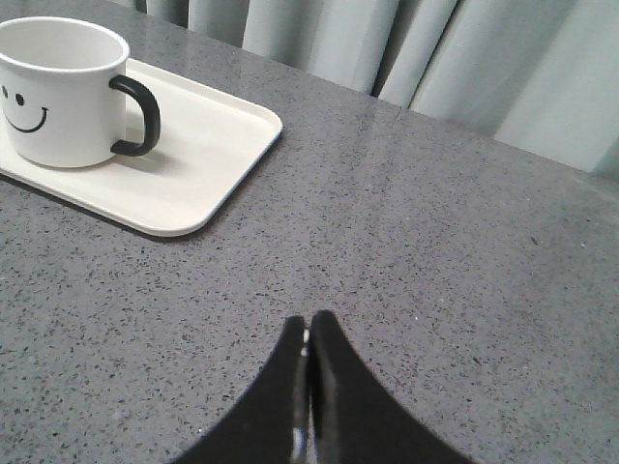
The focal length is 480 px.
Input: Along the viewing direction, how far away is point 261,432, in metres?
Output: It's about 0.067 m away.
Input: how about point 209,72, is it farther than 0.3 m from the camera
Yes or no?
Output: yes
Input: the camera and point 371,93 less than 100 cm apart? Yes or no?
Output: yes
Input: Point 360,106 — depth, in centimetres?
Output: About 58.5 cm from the camera.
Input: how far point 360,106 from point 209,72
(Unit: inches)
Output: The distance is about 7.3 in.
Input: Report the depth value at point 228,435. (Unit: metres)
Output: Estimated at 0.067 m.
